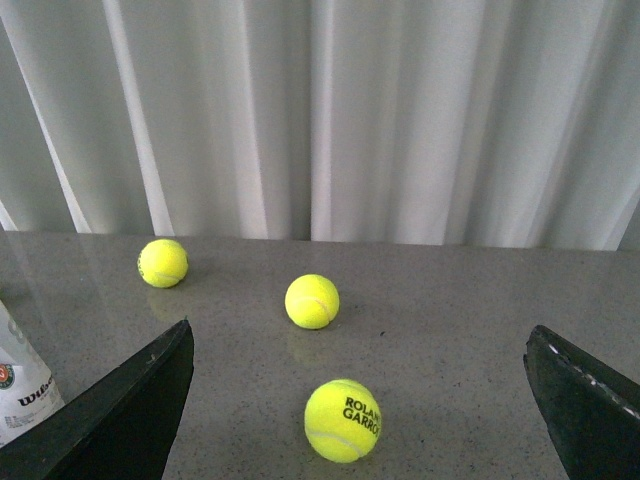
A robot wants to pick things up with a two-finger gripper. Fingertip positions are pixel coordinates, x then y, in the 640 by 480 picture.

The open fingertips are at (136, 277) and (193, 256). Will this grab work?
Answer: Yes

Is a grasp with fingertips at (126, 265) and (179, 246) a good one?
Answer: No

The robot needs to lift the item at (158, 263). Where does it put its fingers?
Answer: [[136, 276], [190, 255]]

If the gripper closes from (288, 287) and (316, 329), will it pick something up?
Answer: Yes

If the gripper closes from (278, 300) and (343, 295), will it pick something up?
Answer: Yes

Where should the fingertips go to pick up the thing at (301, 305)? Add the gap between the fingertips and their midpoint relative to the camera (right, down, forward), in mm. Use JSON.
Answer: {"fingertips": [[276, 303], [346, 304]], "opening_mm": 88, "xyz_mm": [-11, 74, 499]}

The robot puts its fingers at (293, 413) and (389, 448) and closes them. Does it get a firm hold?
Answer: Yes

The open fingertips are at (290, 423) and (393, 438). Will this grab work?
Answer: Yes

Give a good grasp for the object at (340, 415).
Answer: [[293, 418], [392, 428]]

